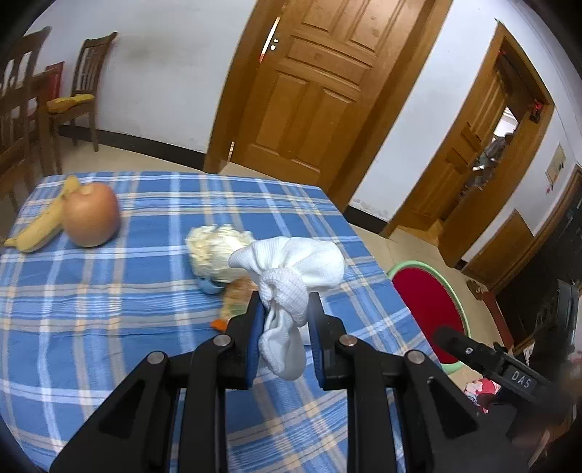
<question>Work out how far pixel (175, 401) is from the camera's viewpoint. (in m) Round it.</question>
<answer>0.05 metres</answer>
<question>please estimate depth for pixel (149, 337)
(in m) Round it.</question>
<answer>0.15 metres</answer>
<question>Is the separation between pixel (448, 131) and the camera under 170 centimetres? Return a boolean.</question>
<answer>true</answer>
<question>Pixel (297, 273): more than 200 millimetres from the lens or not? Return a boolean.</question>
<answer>false</answer>
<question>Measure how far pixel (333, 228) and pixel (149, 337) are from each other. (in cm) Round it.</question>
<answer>31 centimetres</answer>
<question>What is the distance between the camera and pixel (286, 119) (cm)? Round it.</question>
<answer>132 centimetres</answer>
